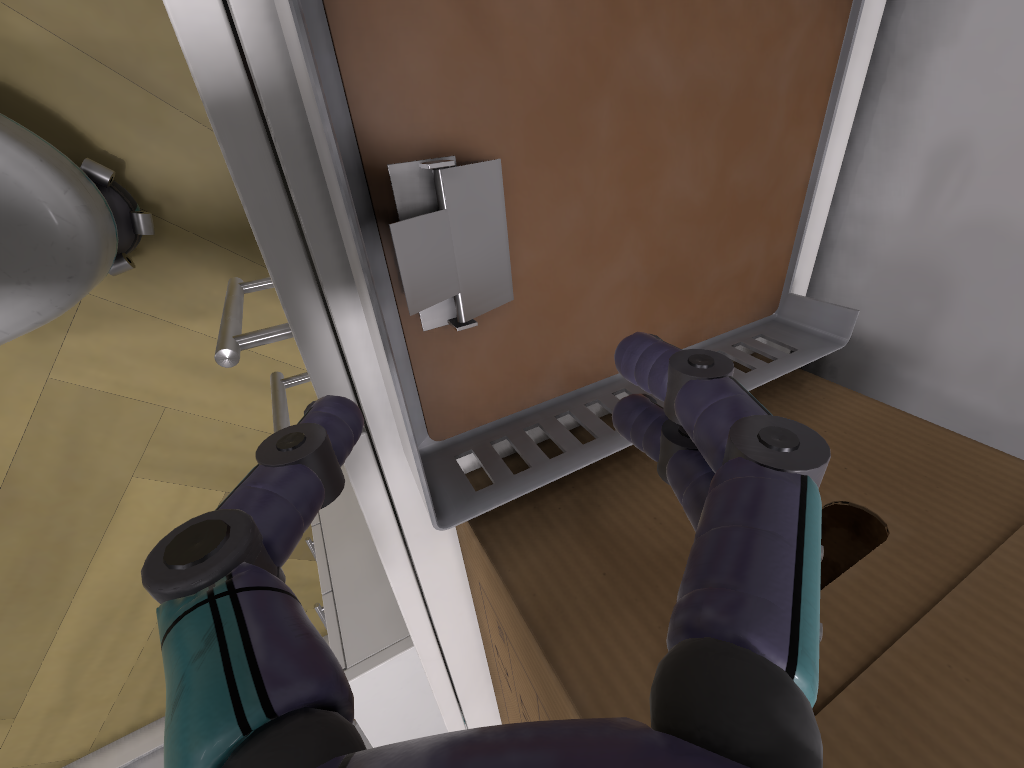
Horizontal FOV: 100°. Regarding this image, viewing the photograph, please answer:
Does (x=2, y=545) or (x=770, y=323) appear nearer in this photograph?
(x=770, y=323)

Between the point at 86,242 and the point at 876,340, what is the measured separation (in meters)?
0.895

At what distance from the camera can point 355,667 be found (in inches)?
25.90

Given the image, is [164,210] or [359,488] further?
[164,210]

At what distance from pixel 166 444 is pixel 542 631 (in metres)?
1.061

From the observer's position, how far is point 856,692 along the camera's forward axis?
16.7 cm

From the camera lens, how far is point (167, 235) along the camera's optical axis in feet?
2.595

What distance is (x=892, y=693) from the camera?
6.52 inches

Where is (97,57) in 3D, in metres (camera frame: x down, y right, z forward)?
(-0.499, -0.633, 0.663)

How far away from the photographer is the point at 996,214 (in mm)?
289

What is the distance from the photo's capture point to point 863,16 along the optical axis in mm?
290

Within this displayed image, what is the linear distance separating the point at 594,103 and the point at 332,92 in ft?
0.416

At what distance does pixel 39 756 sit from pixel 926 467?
6.313ft

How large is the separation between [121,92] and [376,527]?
34.24 inches

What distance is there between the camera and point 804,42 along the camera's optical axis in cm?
26.7

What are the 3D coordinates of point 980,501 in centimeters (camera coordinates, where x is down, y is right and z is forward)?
(6.5, 26.0, 24.0)

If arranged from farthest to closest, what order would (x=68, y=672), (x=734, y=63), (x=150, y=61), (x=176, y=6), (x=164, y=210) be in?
(x=68, y=672), (x=164, y=210), (x=150, y=61), (x=734, y=63), (x=176, y=6)

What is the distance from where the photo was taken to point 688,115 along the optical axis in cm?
25.1

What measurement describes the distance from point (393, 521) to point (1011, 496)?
0.362m

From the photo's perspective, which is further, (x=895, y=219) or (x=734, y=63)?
(x=895, y=219)

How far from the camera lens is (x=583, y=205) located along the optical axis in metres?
0.244

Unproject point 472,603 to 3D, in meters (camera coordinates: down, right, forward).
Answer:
(0.185, -0.033, 0.367)

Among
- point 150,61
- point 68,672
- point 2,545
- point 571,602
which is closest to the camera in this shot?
point 571,602
